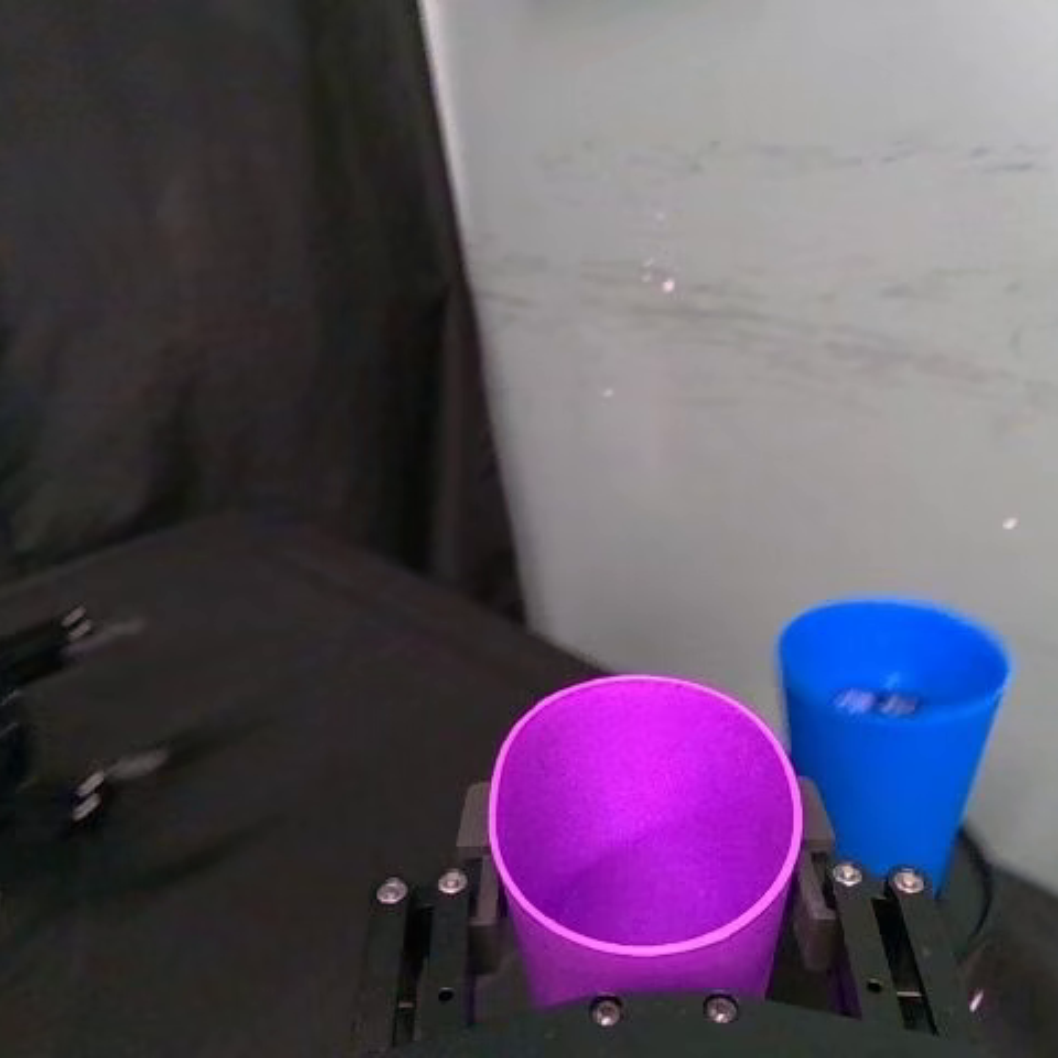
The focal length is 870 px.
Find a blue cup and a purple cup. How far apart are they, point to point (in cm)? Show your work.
Blue cup: pixel (895, 682), depth ≈ 28.1 cm
Purple cup: pixel (646, 794), depth ≈ 17.3 cm
Difference in the image plane ≈ 8.9 cm
Depth difference = 28.1 − 17.3 = 10.8 cm
Straight-line distance = √(difference in the image plane² + depth difference²) = √(8.9² + 10.8²) = 14.0 cm
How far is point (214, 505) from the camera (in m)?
0.837
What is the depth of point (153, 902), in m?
0.410
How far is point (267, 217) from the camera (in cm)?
78.3
